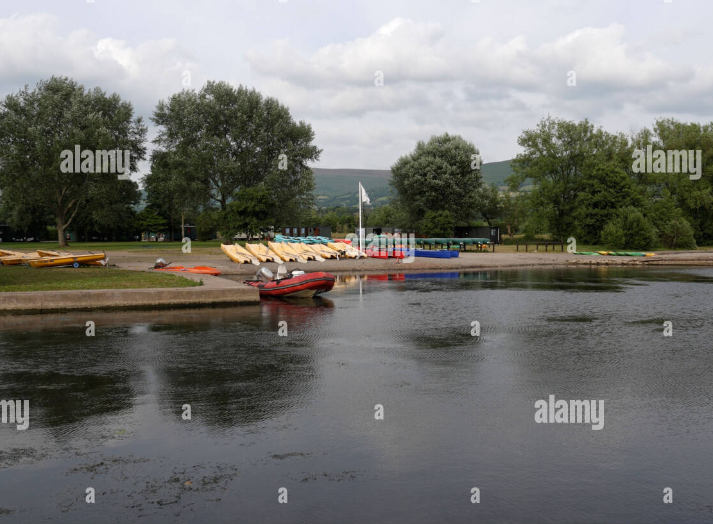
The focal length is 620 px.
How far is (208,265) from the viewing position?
136ft

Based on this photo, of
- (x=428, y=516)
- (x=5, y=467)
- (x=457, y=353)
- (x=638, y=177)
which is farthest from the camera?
(x=638, y=177)

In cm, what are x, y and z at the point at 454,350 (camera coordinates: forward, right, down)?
(1510, 241, 217)

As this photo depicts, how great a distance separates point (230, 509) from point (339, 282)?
29264mm

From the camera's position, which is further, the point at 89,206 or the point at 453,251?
the point at 89,206

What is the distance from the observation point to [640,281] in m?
36.1

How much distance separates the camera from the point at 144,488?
6.77 metres

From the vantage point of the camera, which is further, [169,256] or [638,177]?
[638,177]

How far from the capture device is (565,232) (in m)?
75.2

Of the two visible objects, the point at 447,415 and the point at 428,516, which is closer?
the point at 428,516

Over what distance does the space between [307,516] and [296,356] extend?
27.4 feet

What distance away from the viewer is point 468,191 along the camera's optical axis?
7942cm

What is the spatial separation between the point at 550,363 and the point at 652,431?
4906mm

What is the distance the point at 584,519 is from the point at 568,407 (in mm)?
4123

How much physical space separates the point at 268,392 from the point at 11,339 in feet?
31.3

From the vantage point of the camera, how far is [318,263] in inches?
1709

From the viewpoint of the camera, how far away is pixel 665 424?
8.92 meters

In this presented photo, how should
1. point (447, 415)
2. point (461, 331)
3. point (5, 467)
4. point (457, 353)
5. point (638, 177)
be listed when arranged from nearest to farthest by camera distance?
point (5, 467) < point (447, 415) < point (457, 353) < point (461, 331) < point (638, 177)

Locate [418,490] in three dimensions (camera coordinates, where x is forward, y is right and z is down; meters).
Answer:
(6.56, 0.66, 2.45)

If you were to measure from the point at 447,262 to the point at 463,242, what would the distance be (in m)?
16.1

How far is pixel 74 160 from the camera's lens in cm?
6147

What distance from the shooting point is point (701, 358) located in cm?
1401

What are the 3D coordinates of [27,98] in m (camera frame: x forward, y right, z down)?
(61.46, -31.65, -15.76)
